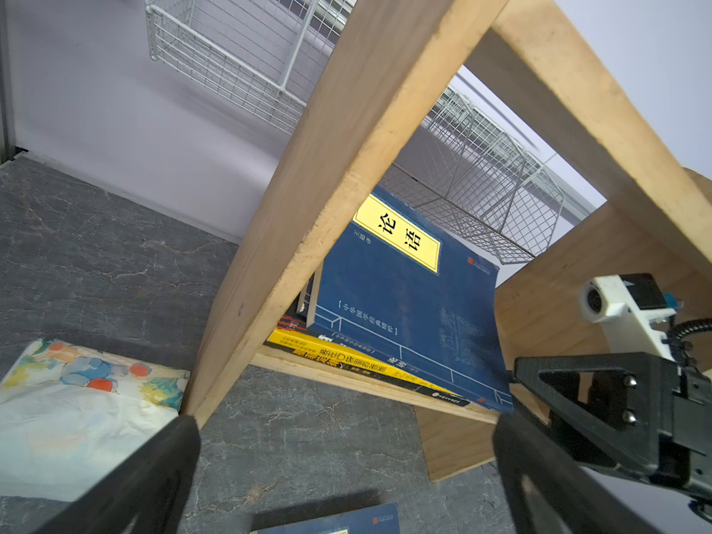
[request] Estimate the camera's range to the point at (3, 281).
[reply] Approx. 0.315 meters
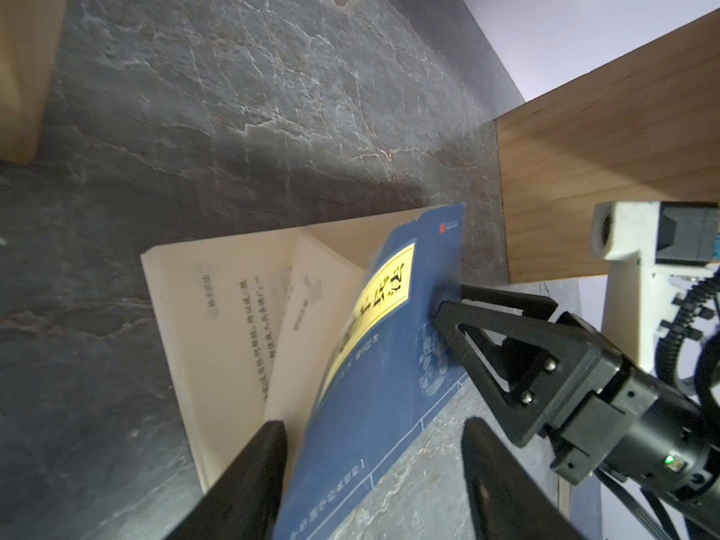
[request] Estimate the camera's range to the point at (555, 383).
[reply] Approx. 0.151 meters
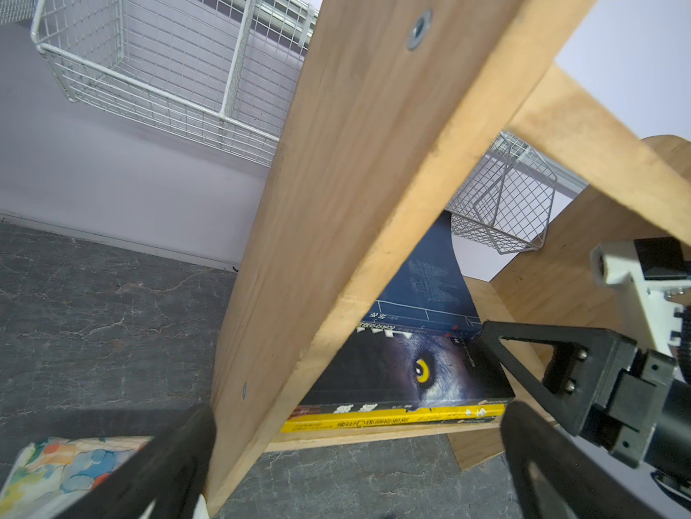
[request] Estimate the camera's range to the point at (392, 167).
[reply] Approx. 0.082 meters
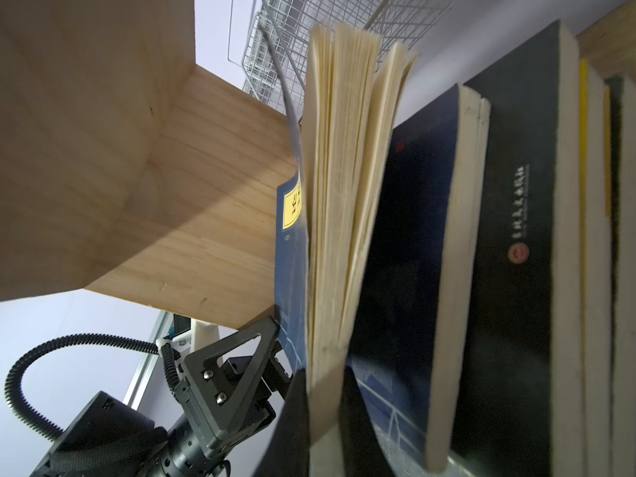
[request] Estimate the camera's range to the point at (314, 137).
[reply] Approx. 0.076 meters
